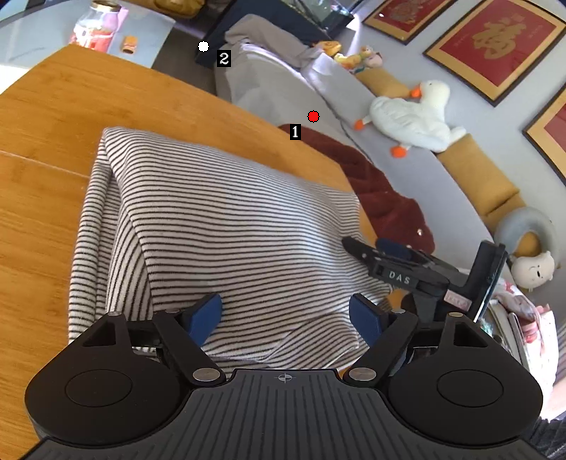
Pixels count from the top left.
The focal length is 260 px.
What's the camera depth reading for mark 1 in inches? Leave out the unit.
42.7
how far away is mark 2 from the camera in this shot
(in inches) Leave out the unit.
70.6
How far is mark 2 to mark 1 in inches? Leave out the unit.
61.1
